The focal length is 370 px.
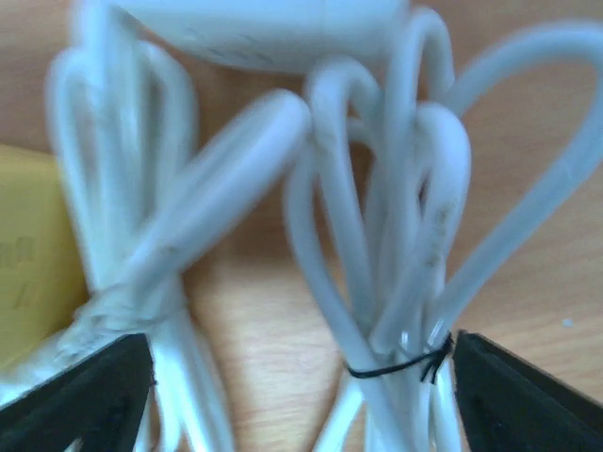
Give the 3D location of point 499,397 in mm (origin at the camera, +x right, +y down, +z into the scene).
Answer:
(42, 36, 76)

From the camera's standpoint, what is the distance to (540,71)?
109mm

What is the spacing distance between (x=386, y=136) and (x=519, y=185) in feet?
0.167

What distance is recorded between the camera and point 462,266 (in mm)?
116

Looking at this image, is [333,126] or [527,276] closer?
[333,126]

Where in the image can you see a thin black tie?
(406,362)

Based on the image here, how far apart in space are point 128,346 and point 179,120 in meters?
0.063

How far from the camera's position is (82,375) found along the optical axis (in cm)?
7.1

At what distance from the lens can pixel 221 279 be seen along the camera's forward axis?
128mm

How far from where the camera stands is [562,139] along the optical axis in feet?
0.363

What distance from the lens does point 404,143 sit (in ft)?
0.303

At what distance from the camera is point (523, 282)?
4.62 inches

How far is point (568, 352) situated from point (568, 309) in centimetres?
1.5

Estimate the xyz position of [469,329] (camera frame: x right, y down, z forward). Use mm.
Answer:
(56, 35, 121)

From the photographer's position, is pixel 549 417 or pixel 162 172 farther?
pixel 162 172

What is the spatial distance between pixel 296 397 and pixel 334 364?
0.063ft

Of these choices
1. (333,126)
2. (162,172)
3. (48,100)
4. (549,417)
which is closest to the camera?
(549,417)

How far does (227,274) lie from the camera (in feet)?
0.419
